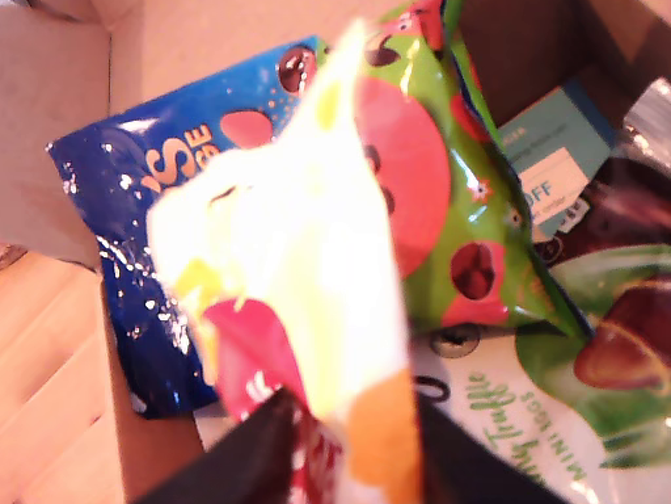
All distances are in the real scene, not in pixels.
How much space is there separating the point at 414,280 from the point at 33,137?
0.559ft

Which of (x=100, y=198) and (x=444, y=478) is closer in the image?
(x=444, y=478)

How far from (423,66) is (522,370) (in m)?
0.081

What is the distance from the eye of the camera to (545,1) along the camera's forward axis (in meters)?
0.173

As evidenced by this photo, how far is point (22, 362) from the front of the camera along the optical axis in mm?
354

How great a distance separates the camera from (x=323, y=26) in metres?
0.211

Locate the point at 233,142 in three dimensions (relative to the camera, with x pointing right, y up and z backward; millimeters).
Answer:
(-31, 34, -183)

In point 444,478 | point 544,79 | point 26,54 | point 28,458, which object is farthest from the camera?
point 28,458

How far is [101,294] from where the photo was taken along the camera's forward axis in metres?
0.219

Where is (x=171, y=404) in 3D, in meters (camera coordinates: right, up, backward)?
(-0.056, -0.052, -0.201)

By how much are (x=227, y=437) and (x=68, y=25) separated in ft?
0.775

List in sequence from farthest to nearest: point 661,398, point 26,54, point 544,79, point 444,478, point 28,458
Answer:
point 28,458, point 26,54, point 544,79, point 661,398, point 444,478

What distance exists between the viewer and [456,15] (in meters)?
0.151

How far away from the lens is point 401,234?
0.153 m

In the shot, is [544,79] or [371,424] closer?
[371,424]

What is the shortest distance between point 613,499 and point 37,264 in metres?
0.359

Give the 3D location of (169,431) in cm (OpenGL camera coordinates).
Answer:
(-6.0, -6.5, -21.2)

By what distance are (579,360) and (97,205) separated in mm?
159

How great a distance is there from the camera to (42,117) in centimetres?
24.1

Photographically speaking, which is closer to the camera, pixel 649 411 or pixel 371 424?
pixel 371 424

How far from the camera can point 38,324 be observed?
14.07 inches

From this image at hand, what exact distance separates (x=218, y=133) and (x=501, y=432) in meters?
0.119

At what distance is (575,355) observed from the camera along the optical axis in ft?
0.489
